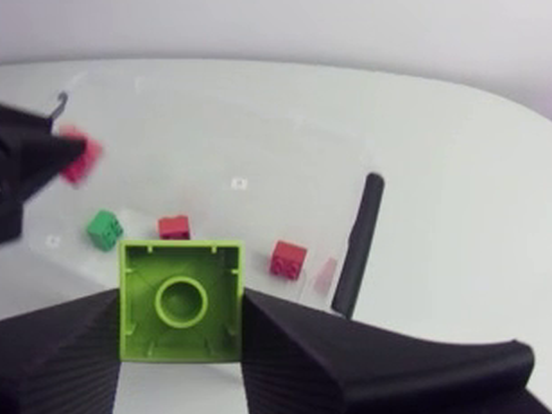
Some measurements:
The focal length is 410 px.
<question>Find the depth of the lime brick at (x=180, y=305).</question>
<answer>10.4 centimeters</answer>
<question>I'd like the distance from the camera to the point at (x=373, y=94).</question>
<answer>62.0 centimeters</answer>
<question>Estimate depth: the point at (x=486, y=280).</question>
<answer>43.6 centimeters</answer>
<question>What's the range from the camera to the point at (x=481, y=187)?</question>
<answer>52.0 centimeters</answer>
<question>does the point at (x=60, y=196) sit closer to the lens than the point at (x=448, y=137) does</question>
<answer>yes</answer>
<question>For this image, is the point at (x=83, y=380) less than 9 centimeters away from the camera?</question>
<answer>yes</answer>
